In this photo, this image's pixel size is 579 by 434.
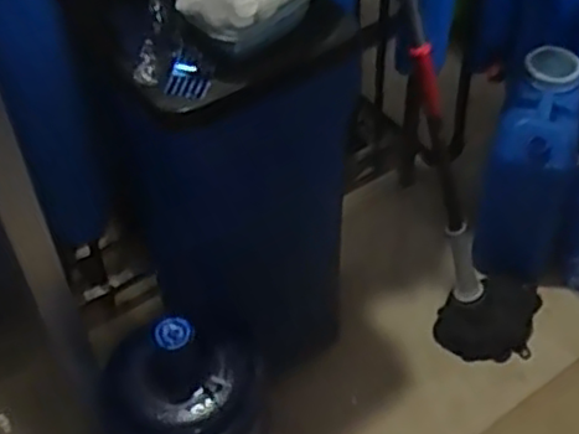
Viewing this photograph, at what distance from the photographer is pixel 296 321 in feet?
5.409

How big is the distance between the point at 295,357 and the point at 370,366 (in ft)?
0.536

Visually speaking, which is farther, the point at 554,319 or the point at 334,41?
the point at 554,319

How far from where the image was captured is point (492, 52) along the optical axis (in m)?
2.055

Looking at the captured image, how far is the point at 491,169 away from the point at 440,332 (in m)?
0.346

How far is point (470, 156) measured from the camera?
1799 mm

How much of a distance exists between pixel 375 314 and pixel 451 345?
0.208 metres

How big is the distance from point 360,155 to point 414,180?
143 mm

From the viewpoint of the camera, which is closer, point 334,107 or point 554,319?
point 334,107

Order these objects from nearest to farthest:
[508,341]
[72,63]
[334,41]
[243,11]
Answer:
[243,11]
[334,41]
[72,63]
[508,341]

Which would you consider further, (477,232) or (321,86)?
(477,232)

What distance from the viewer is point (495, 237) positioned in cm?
158.1

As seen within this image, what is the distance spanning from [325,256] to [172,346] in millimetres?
519

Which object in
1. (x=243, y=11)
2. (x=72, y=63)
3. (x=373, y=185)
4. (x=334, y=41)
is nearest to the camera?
(x=243, y=11)

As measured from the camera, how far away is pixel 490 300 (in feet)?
5.166

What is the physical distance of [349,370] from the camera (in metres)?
1.732

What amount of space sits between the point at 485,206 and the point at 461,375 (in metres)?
0.349

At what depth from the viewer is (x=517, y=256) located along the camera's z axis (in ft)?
5.243

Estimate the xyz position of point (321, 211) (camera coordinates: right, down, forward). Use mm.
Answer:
(63, -11, 1532)

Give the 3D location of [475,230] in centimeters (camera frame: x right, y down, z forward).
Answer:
(37.7, 2.6, 160.1)

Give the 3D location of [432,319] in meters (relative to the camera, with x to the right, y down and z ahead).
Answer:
(0.295, 0.210, 1.645)

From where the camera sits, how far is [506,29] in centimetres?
198.1

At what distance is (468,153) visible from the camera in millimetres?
1809
